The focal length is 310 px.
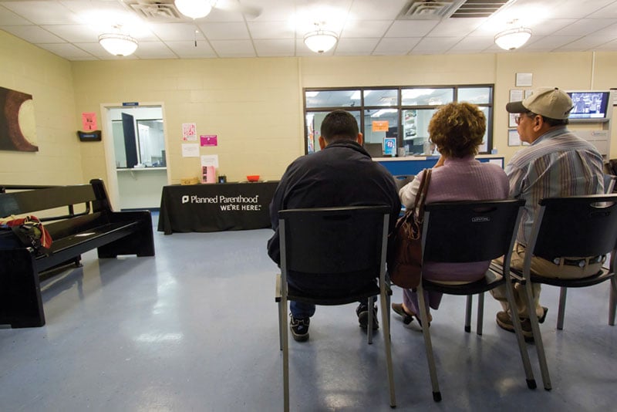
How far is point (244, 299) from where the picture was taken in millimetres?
2377

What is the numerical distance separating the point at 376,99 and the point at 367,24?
2544 millimetres

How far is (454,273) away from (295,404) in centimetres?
90

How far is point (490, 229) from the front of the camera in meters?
1.31

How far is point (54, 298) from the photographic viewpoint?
2.48 metres

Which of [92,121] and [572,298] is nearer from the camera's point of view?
[572,298]

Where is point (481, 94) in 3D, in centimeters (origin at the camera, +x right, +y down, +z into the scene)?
(349, -224, 624)

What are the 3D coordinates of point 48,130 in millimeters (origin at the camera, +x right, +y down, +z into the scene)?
(-4160, -1214, 4953)

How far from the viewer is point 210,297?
8.00 feet

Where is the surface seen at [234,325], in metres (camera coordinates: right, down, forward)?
(-0.47, 0.77, 1.99)

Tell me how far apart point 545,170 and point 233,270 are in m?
2.59

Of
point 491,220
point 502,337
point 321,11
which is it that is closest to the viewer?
point 491,220

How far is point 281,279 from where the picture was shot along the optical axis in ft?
4.20

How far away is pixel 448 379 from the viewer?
1445mm

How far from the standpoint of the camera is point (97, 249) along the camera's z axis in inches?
143

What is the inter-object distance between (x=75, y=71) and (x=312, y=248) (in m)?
6.51

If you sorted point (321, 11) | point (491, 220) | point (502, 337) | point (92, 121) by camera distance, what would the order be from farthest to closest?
1. point (92, 121)
2. point (321, 11)
3. point (502, 337)
4. point (491, 220)

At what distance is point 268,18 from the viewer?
165 inches

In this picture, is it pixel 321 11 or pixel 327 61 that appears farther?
pixel 327 61

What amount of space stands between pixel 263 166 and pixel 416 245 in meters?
4.93

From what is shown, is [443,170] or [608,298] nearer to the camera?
[443,170]

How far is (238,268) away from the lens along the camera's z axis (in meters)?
3.11

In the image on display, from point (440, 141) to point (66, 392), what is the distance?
208cm
